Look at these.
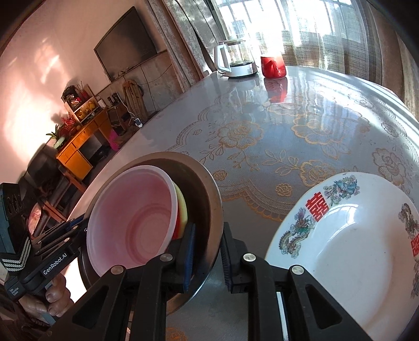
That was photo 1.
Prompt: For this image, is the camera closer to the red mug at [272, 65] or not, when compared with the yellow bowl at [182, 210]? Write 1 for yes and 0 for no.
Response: 0

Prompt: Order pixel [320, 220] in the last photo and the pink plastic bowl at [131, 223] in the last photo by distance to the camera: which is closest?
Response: Pixel [320, 220] in the last photo.

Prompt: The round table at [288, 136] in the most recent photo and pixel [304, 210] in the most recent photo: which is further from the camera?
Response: The round table at [288, 136] in the most recent photo.

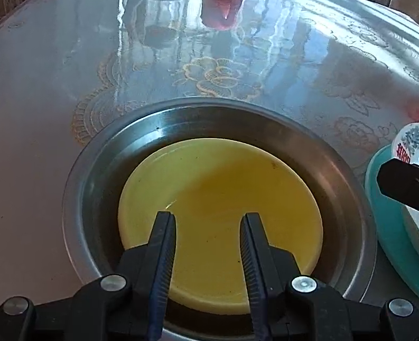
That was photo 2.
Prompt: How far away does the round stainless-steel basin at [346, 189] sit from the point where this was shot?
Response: 20 centimeters.

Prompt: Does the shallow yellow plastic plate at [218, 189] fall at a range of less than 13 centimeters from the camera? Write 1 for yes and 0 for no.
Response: 0

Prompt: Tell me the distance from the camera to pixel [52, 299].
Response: 17 centimeters.

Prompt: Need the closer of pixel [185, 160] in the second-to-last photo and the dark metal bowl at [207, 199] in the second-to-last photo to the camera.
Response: The dark metal bowl at [207, 199] in the second-to-last photo.

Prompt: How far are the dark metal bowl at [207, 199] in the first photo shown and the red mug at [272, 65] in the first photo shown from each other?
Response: 53 centimeters.

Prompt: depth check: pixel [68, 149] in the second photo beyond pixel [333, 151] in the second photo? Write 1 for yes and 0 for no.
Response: 1

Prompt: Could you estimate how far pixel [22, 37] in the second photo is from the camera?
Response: 35 centimeters.

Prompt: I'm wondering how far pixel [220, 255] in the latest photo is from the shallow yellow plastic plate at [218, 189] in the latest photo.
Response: 4 centimeters.

